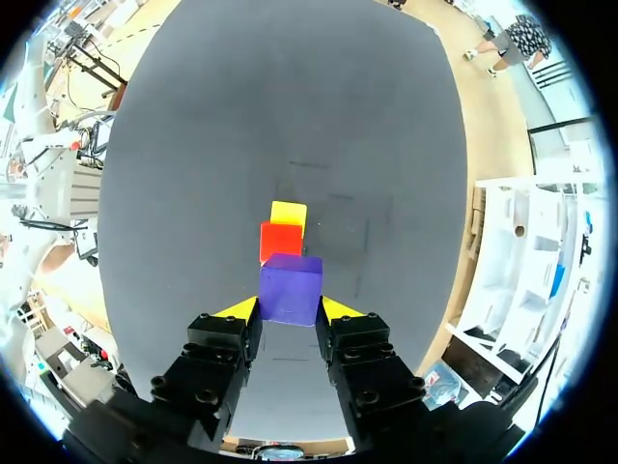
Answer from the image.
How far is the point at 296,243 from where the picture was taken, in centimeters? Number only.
15.1
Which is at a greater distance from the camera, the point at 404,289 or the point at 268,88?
point at 404,289
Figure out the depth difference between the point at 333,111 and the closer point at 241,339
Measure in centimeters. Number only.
18.9
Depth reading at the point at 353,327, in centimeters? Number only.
7.2
